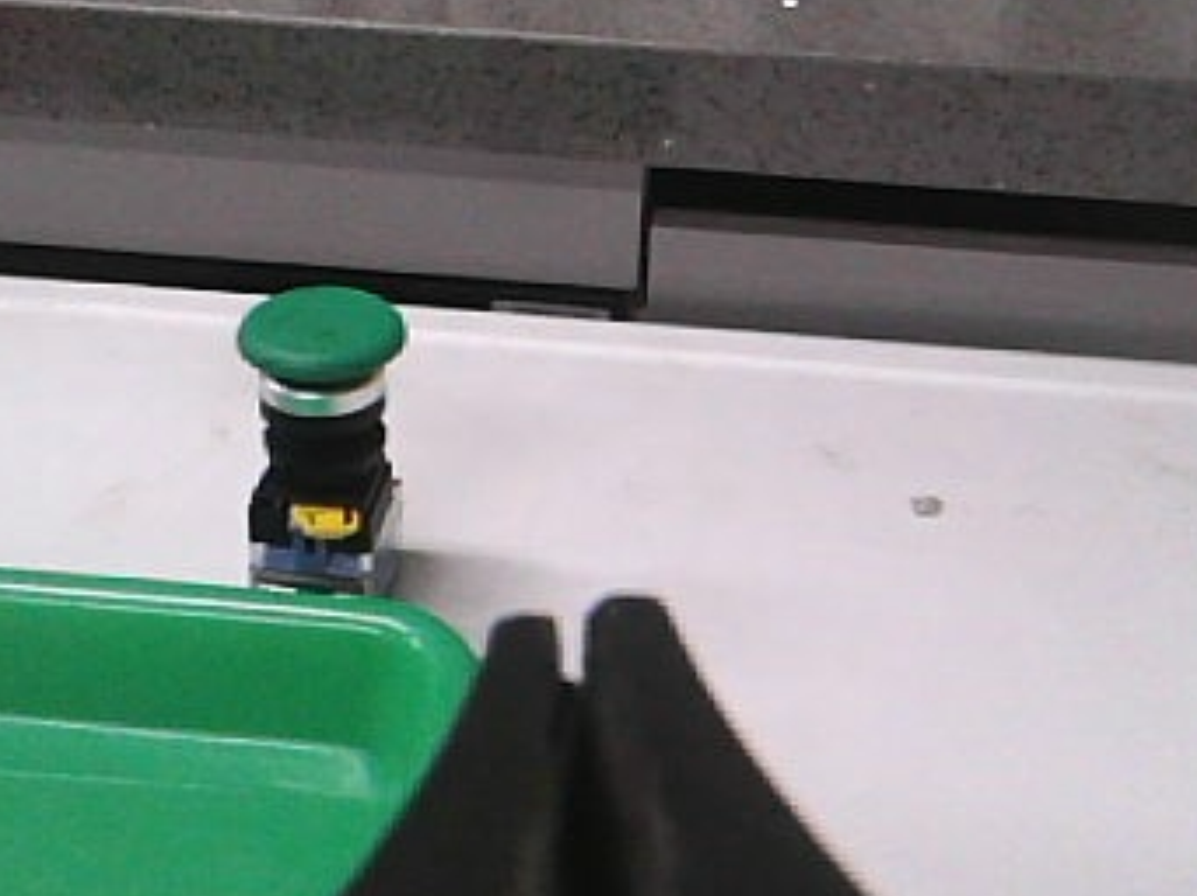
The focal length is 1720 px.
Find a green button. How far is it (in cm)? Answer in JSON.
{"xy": [320, 334], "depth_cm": 39.0}
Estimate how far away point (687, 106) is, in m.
0.515
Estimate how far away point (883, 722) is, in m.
0.391
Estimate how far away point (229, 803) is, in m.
0.361
